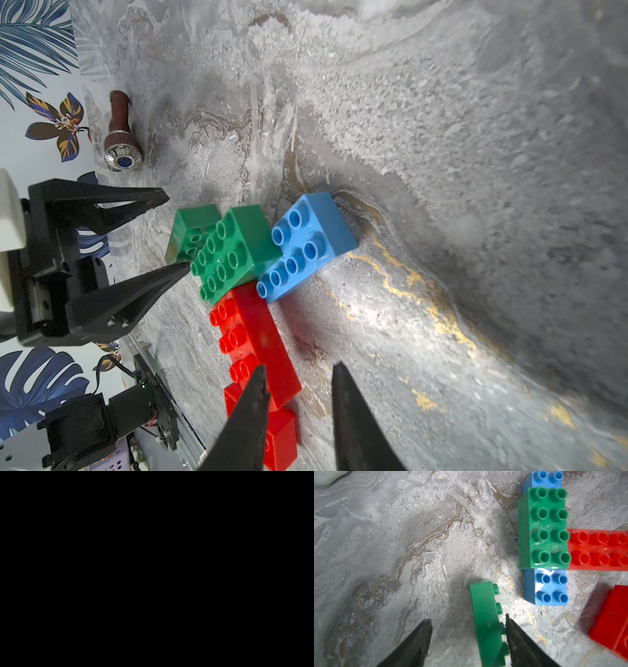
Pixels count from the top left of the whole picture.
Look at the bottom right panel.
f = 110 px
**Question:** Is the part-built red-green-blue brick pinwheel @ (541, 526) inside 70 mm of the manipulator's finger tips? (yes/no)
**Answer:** No

